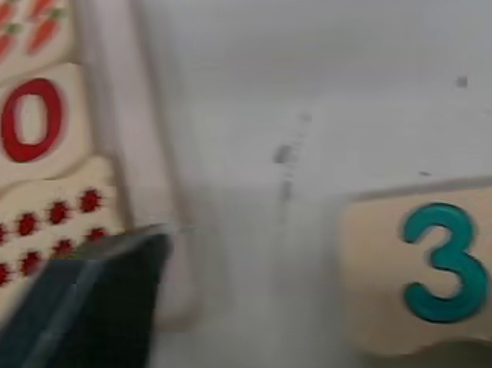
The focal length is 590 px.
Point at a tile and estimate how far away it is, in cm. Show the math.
Pixel: (454, 264)
Opposite edges: (444, 193), (455, 339)
Size in pixels = √((455 - 444)² + (339 - 193)²) = 146 px
Actual size ≈ 2.6 cm
Depth = focal length · actual size / size in pixels = 590 · 2.6 / 146 = 10.5 cm
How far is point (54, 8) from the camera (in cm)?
13.9
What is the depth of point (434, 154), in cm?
11.4
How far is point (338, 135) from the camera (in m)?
0.12
